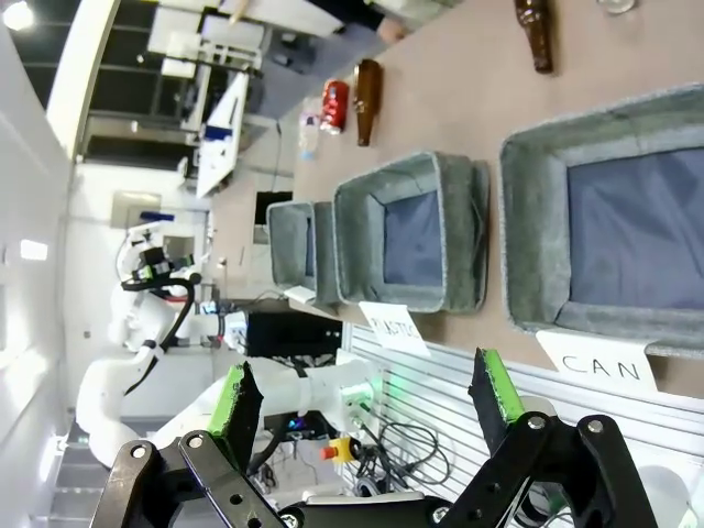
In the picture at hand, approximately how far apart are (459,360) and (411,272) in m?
0.229

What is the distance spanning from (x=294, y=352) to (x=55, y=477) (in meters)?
3.279

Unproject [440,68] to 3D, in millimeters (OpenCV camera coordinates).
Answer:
(157, -362, 641)

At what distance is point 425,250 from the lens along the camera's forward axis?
0.663 metres

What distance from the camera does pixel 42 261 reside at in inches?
143.21

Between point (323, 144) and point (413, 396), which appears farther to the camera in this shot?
point (323, 144)

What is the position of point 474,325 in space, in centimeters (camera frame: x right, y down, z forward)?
(18.1, 7.7, 57.4)

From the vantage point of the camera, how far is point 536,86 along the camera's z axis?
47.4 centimetres

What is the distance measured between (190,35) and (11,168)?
7.692 feet

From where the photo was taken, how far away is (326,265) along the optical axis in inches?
32.56

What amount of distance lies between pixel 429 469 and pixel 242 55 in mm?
4476

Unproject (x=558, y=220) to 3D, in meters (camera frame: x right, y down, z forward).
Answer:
(0.247, -0.063, 0.437)

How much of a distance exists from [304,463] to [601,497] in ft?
12.580

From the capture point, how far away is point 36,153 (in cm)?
306.7

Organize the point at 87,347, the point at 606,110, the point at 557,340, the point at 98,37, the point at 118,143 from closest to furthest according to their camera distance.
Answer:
1. the point at 606,110
2. the point at 557,340
3. the point at 98,37
4. the point at 87,347
5. the point at 118,143

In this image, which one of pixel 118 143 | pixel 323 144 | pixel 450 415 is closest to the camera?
pixel 450 415

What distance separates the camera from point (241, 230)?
7.268 feet

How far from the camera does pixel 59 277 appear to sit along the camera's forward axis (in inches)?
177.88

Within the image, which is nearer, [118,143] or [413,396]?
[413,396]

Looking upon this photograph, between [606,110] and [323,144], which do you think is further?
[323,144]

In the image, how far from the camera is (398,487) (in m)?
0.892

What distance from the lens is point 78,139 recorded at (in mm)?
4720

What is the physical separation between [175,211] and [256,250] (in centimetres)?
407.7
